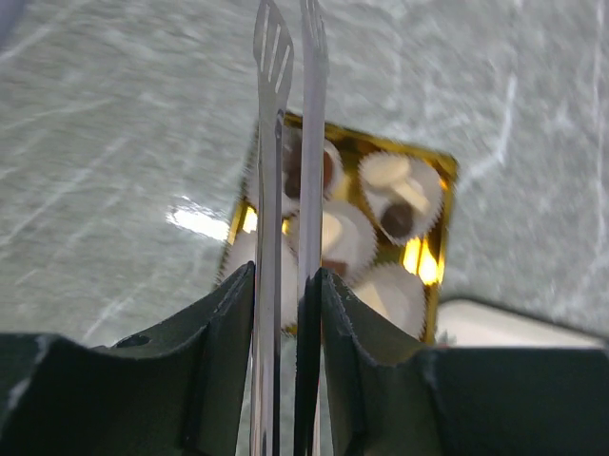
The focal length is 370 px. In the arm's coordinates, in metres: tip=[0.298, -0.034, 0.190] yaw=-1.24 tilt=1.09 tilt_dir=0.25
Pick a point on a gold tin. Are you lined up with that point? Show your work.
Gold tin: at (422, 256)
Spot straight below the gripper: (288, 274)
Offset right in the image: about 0.130 m
Offset up in the image: about 0.030 m
Image right, in the arm's axes = (cos(yaw), sin(yaw)) = (cos(-1.24), sin(-1.24)) = (0.325, -0.946)
Image up, in the arm's axes = (-sin(yaw), cos(yaw)) = (0.946, 0.325)
Move = offset right * image right + offset up * image up = 0.130 * (0.325, -0.946) + 0.030 * (0.946, 0.325) = (0.071, -0.113) m
New position = tip + move = (0.298, -0.034) + (0.071, -0.113) = (0.369, -0.147) m
Distance to move = sqrt(0.071^2 + (-0.113)^2) = 0.133 m
Lined up (within 0.02 m)? 0.133 >= 0.02, so no
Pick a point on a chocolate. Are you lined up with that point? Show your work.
Chocolate: at (398, 216)
Spot straight below the gripper: (288, 274)
Offset right in the image: about 0.110 m
Offset up in the image: about 0.065 m
Image right, in the arm's axes = (cos(yaw), sin(yaw)) = (cos(-1.24), sin(-1.24)) = (0.325, -0.946)
Image up, in the arm's axes = (-sin(yaw), cos(yaw)) = (0.946, 0.325)
Move = offset right * image right + offset up * image up = 0.110 * (0.325, -0.946) + 0.065 * (0.946, 0.325) = (0.097, -0.083) m
New position = tip + move = (0.298, -0.034) + (0.097, -0.083) = (0.395, -0.117) m
Distance to move = sqrt(0.097^2 + (-0.083)^2) = 0.128 m
Lined up (within 0.02 m)? 0.128 >= 0.02, so no
